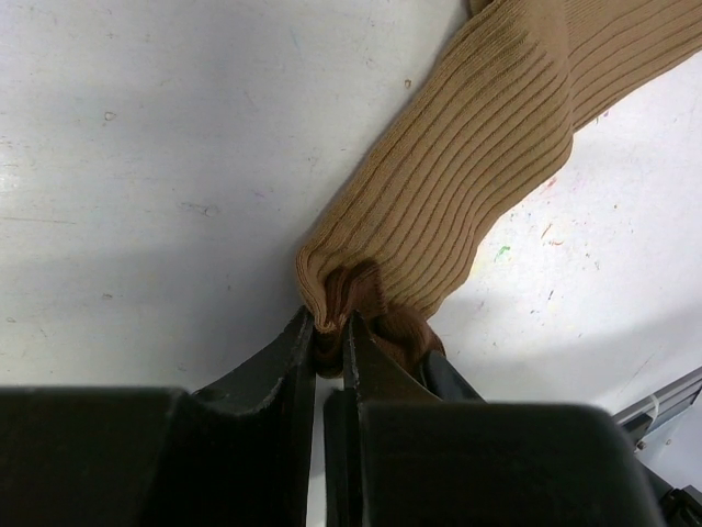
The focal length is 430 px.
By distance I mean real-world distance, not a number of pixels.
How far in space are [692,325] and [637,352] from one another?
119mm

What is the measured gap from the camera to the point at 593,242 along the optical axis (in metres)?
0.25

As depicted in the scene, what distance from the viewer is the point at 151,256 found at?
4.75 inches

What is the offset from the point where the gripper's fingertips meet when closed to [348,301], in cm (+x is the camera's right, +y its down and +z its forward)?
(0.6, -0.5, 0.1)

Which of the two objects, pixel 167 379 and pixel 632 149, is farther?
pixel 632 149

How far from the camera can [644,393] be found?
48.4 centimetres

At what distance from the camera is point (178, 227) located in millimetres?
121

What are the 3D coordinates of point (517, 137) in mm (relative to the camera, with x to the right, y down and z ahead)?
(64, -49, 163)

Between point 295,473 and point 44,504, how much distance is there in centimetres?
6.8

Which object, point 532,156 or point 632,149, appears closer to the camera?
point 532,156

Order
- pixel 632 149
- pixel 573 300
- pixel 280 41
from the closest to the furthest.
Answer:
pixel 280 41 → pixel 632 149 → pixel 573 300

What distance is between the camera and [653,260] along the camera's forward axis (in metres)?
0.32

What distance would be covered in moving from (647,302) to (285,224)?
1.130 ft

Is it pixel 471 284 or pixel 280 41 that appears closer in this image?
pixel 280 41

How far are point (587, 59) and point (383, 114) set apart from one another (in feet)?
0.33

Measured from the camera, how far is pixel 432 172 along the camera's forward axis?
154 mm

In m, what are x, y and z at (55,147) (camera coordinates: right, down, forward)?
(-0.067, -0.027, 0.097)

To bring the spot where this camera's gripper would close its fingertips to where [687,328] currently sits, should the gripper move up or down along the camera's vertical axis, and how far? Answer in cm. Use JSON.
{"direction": "down", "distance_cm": 4.9}

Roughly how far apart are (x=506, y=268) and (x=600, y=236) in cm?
8.4

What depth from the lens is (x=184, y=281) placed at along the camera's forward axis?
129mm

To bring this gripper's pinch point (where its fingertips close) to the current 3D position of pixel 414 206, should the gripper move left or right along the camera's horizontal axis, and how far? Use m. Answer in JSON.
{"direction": "right", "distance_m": 0.029}

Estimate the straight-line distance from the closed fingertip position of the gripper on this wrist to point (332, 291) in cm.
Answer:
0.9

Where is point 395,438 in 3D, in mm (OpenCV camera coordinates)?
(4, 13, 33)

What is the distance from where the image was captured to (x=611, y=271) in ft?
0.94

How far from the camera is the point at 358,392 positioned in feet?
0.25

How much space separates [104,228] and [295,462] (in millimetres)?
76

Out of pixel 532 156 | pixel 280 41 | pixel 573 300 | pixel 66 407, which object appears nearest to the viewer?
pixel 66 407
